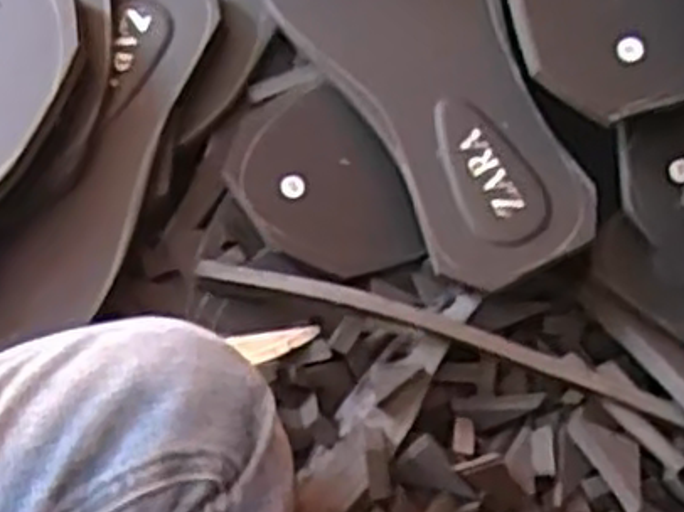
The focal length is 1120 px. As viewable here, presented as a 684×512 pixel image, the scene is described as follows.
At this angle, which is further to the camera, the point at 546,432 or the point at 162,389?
the point at 546,432

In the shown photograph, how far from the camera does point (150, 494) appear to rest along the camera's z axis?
0.378 m

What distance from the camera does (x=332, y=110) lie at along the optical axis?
559 millimetres

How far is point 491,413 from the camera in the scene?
1.735 feet

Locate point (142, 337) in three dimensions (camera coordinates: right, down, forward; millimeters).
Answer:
(-75, 31, 417)

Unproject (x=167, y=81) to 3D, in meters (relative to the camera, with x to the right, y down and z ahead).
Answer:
(-0.087, -0.086, 0.562)

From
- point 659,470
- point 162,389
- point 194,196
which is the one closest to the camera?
point 162,389

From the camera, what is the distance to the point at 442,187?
540 mm

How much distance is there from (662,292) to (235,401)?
0.240 meters

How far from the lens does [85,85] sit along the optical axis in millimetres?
532

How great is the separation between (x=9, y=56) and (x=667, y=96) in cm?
30.6

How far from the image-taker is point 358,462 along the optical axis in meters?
0.504

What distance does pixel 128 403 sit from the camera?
0.390m

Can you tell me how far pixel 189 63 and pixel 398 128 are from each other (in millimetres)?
109

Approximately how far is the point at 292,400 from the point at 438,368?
0.234 feet

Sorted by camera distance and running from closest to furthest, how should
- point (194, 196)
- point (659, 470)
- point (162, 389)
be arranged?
point (162, 389) < point (659, 470) < point (194, 196)

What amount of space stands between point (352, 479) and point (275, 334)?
0.261ft

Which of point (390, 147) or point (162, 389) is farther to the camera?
point (390, 147)

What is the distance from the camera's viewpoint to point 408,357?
523mm

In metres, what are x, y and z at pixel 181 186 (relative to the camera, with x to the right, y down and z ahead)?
(-0.083, -0.036, 0.578)

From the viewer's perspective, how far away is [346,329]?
1.730ft

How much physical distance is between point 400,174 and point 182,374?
0.191 meters
